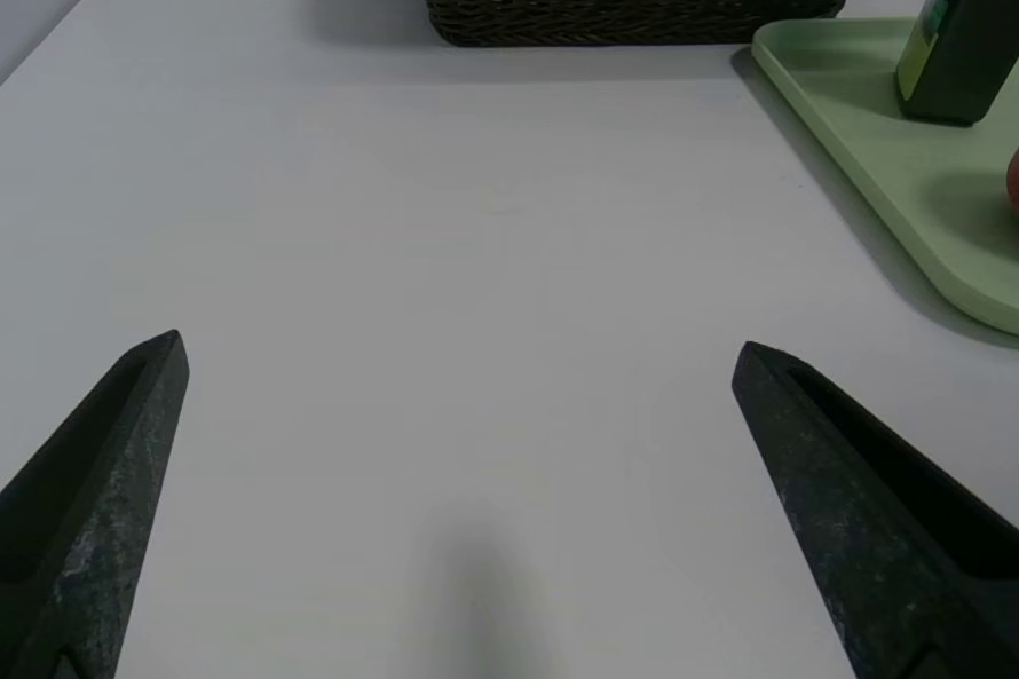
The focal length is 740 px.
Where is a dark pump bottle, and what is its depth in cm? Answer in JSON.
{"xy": [980, 17], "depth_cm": 31.5}
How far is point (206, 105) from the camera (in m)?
0.394
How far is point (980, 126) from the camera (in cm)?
34.4
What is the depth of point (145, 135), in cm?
37.2
